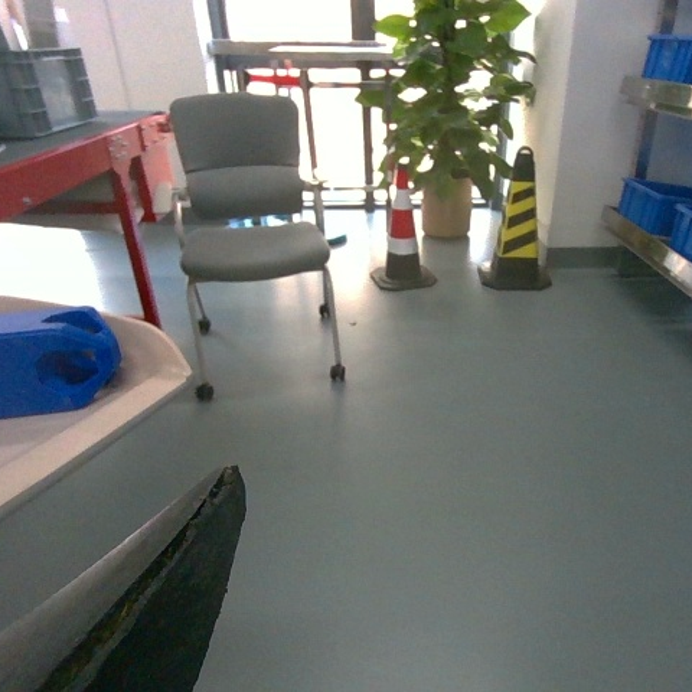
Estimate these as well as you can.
Work out how far the tray at x=42, y=440 is from the camera's viewpoint. (Unit: inches) Just the number.
Answer: 10.9
In this wrist-cam shot, is the tray at x=42, y=440 right of the fingers?
Answer: No
